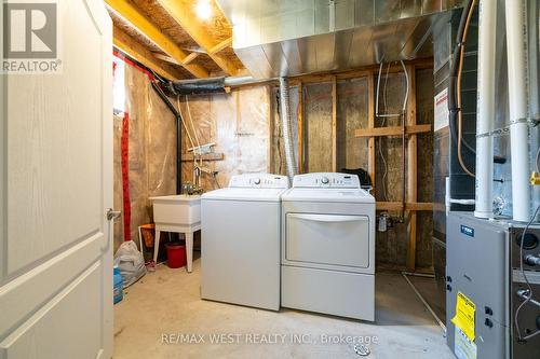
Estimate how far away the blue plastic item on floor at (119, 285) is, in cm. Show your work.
Opposite edges: (116, 266), (117, 303)
Actual size ≈ 32.7 cm
Size in the image = √((117 - 116)² + (303 - 266)²) = 37 px
Focal length ≈ 230 px
Distance from the camera = focal length · actual size / size in the image = 230 · 32.7 / 37 = 203.3 cm
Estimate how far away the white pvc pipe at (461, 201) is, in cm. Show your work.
Opposite edges: (446, 176), (446, 215)
Actual size ≈ 26.8 cm
Size in the image = 215 - 176 = 39 px
Distance from the camera = focal length · actual size / size in the image = 230 · 26.8 / 39 = 158.1 cm
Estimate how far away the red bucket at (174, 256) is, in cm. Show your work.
Opposite edges: (176, 242), (176, 268)
Actual size ≈ 31.3 cm
Size in the image = 268 - 242 = 26 px
Distance from the camera = focal length · actual size / size in the image = 230 · 31.3 / 26 = 276.9 cm
